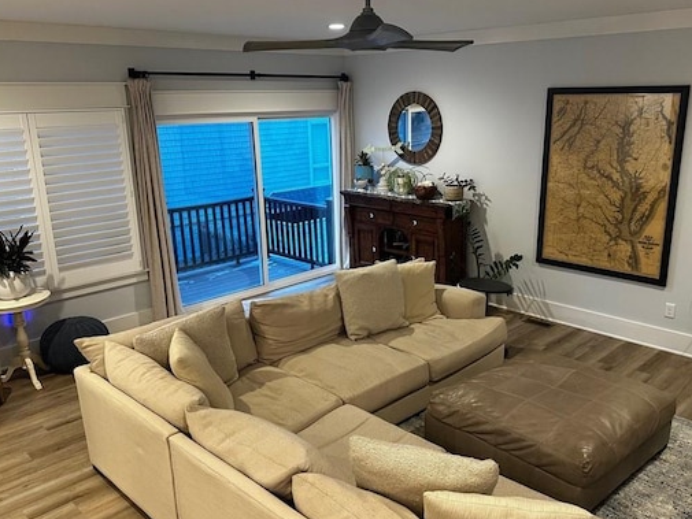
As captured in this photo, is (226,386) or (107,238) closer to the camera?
(226,386)

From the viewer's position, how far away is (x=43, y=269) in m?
4.75

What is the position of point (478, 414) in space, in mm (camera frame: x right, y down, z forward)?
(664, 773, 2924)

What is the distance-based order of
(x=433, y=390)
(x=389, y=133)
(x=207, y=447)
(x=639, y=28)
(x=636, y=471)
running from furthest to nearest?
1. (x=389, y=133)
2. (x=639, y=28)
3. (x=433, y=390)
4. (x=636, y=471)
5. (x=207, y=447)

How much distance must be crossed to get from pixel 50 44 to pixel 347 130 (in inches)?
123

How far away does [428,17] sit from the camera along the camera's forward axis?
14.2 feet

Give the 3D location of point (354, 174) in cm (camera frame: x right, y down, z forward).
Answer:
(10, -97, 678)

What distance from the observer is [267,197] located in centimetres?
671

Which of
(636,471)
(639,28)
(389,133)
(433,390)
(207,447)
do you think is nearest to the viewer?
(207,447)

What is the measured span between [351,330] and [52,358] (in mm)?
2289

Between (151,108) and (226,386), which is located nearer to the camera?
(226,386)

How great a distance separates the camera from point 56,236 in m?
4.78

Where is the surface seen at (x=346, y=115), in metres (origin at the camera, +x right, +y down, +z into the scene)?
(0.00, -1.61, 6.69)

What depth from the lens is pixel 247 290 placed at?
644cm

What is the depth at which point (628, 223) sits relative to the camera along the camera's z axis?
469 cm

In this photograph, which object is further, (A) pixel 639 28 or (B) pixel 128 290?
(B) pixel 128 290

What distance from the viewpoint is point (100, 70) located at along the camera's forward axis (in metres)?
4.85

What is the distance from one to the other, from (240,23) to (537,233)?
306 centimetres

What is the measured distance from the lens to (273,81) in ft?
19.9

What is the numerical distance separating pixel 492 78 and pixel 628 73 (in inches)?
48.3

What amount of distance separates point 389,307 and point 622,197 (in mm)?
2212

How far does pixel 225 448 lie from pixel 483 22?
3.87 meters

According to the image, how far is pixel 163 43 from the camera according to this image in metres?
5.08
